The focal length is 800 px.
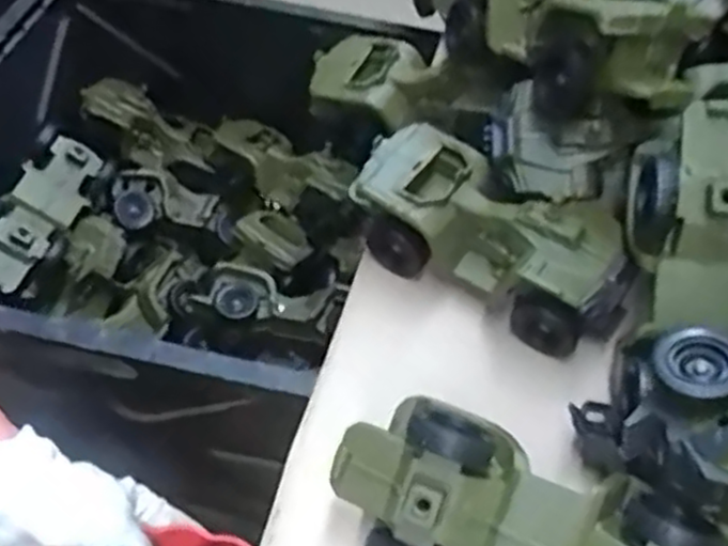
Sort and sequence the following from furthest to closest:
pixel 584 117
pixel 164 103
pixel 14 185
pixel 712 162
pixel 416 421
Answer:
pixel 164 103
pixel 14 185
pixel 584 117
pixel 712 162
pixel 416 421

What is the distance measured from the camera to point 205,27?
848mm

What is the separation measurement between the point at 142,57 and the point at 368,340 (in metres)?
0.53

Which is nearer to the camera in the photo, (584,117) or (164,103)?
(584,117)

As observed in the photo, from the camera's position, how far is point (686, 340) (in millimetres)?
368

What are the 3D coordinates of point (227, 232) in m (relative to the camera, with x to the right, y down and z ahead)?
(-0.157, -0.046, 0.927)

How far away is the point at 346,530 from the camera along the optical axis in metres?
0.45

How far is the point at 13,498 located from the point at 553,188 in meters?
0.37

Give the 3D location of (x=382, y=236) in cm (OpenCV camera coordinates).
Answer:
(1.2, -2.4, 54.0)

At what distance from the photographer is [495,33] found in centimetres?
53.2

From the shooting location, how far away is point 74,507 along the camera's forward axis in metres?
0.44

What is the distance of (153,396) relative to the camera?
2.089 feet

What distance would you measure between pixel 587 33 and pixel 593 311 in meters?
0.16

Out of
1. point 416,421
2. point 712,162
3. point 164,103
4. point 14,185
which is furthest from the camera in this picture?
point 164,103

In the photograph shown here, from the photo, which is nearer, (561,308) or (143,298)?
(561,308)

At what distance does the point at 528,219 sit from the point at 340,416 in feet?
0.56

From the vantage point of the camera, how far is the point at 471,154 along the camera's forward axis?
0.54 metres

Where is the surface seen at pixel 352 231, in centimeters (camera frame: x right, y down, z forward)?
(-1.3, -4.6, 88.8)

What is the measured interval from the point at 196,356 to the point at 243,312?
0.22m

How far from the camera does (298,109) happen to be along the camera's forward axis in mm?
869

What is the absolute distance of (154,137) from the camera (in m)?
0.93

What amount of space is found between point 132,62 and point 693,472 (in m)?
0.75

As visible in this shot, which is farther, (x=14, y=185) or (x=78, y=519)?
(x=14, y=185)
